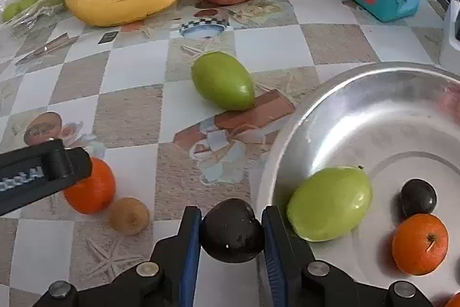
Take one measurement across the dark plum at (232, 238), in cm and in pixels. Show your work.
True size ≈ 2.6 cm
Opposite edges: (215, 205), (245, 262)
Size in the image = √((245 − 215)² + (262 − 205)²) = 64 px
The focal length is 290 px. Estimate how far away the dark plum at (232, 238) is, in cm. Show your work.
Depth = focal length × true size ÷ size in the image = 290 × 2.6 ÷ 64 = 11.8 cm
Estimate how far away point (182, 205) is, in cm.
19.3
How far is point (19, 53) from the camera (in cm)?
34.4
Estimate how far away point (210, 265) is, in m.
0.169
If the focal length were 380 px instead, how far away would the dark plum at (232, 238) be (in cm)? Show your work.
Depth = focal length × true size ÷ size in the image = 380 × 2.6 ÷ 64 = 15.4 cm
